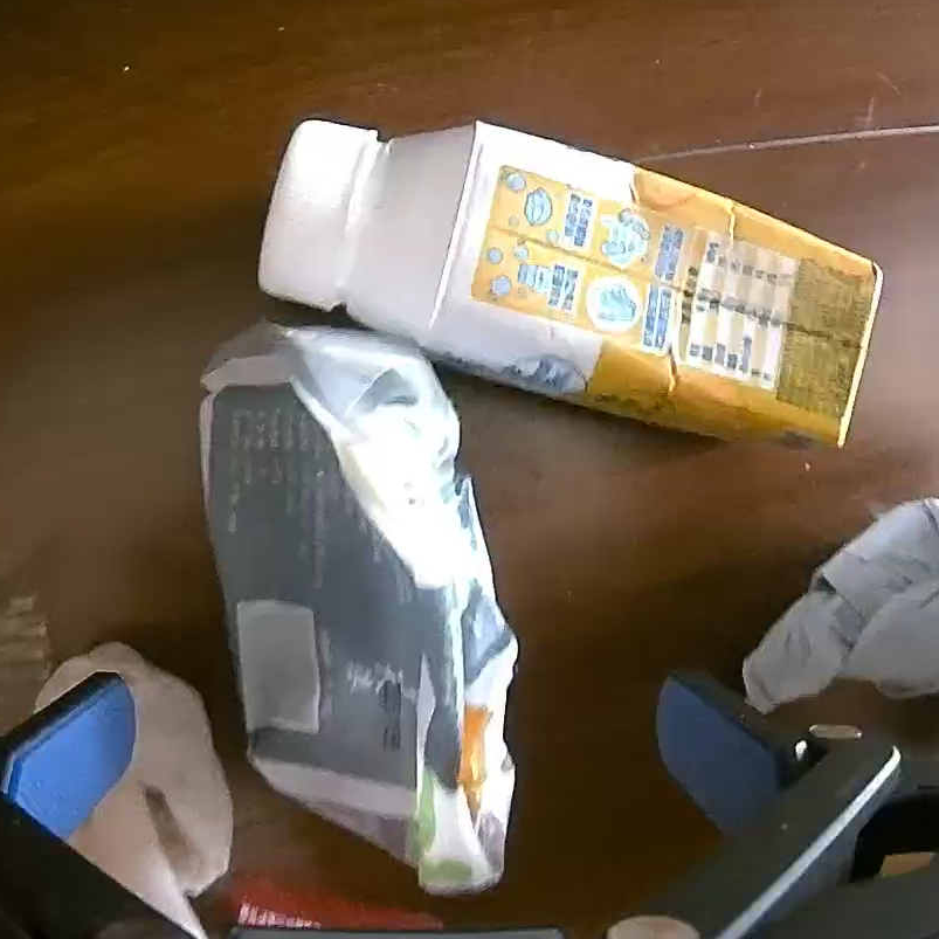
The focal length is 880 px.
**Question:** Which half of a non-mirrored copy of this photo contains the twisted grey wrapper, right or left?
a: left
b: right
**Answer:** b

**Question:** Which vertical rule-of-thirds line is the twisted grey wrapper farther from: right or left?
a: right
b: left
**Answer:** b

